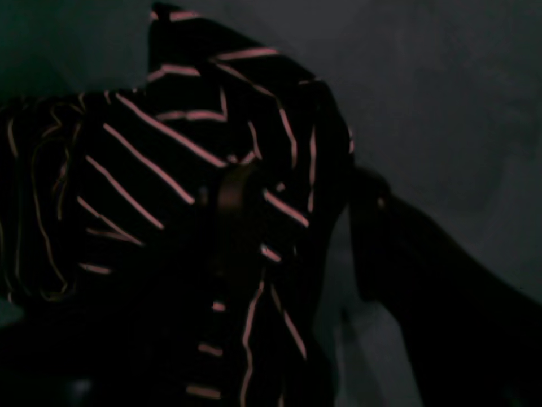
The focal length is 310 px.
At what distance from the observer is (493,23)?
18.1 cm

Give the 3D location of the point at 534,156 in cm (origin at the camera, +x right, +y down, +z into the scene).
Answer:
(15.2, -2.7, 16.3)

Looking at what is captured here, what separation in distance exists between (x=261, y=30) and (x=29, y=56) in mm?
263

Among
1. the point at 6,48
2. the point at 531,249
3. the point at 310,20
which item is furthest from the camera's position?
the point at 6,48

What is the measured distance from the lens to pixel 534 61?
169mm

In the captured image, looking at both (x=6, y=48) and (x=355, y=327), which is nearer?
(x=355, y=327)

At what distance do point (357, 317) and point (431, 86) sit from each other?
15.5 cm

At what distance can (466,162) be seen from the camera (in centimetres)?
17.5

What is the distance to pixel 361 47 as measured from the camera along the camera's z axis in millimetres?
210

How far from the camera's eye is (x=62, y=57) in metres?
0.325

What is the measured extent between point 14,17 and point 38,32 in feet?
0.166

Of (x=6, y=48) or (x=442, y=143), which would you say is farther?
(x=6, y=48)

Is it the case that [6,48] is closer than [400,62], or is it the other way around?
[400,62]

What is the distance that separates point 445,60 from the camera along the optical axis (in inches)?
7.41

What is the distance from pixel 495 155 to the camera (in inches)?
6.70

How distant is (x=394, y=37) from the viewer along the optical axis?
7.96 inches

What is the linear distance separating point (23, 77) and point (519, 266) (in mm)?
466

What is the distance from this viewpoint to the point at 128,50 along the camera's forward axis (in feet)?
0.959

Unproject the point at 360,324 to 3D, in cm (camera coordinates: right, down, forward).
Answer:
(5.6, 7.5, 18.6)

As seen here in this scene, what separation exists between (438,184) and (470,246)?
0.040 m

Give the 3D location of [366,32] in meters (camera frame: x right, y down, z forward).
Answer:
(0.067, -0.119, 0.210)

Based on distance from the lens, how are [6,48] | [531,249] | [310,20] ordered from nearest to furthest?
[531,249] → [310,20] → [6,48]
